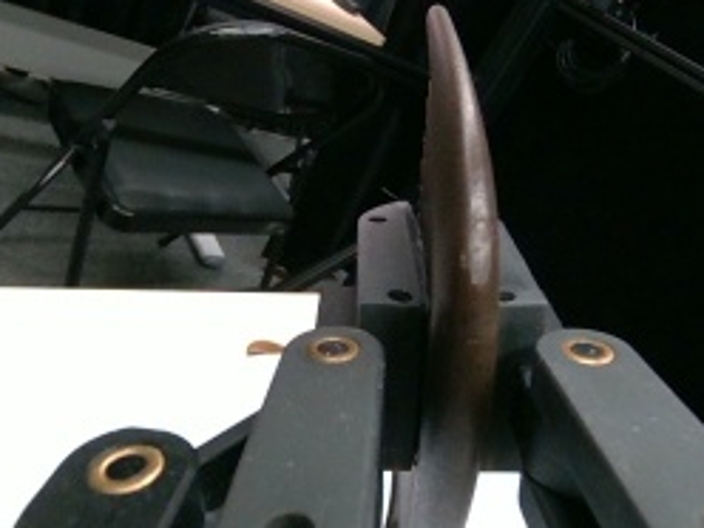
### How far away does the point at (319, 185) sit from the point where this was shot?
approximately 156.3 centimetres

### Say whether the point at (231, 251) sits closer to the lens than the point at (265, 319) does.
no

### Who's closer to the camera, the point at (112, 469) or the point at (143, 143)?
the point at (112, 469)

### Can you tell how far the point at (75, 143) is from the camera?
approximately 102.5 centimetres

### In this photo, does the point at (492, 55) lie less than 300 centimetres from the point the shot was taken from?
yes

